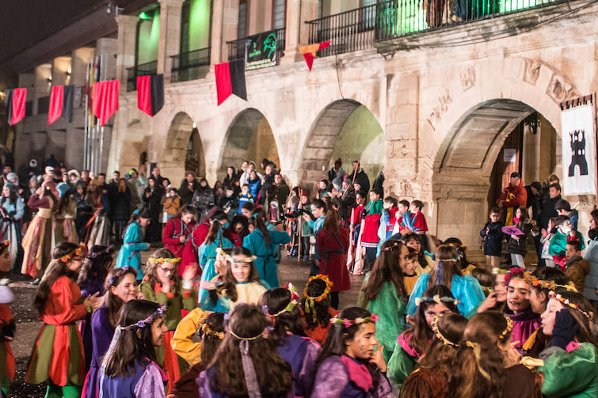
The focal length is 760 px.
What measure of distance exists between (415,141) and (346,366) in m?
10.8

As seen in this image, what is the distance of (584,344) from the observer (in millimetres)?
3981

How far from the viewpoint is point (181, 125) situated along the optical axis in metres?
24.5

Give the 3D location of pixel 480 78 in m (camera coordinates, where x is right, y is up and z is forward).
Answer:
(3.12, 2.08, 12.96)

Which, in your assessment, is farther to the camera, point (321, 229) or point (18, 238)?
point (18, 238)

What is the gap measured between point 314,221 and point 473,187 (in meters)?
3.14

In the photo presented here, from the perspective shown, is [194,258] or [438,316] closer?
[438,316]

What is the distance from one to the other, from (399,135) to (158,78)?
1141 cm

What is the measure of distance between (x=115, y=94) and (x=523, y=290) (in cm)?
2133

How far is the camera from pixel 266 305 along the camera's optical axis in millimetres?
4512

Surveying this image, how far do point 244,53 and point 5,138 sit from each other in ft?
85.8

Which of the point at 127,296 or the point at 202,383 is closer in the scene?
the point at 202,383

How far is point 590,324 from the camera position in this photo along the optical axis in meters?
4.18

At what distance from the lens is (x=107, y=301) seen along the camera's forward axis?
16.8 ft

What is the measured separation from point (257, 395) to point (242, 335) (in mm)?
294

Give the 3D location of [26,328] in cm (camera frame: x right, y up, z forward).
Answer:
(-340, -162, 964)

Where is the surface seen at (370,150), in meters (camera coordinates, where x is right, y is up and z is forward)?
(1.93, 1.32, 20.53)

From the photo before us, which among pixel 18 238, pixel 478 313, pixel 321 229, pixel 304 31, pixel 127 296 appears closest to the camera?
pixel 478 313

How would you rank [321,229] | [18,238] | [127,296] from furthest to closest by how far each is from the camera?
[18,238]
[321,229]
[127,296]

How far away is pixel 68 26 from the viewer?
1317 inches

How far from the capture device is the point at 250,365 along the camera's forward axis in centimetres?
377

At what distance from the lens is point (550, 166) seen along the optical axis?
19.3 meters

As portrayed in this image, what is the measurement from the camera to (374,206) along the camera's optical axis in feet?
45.2
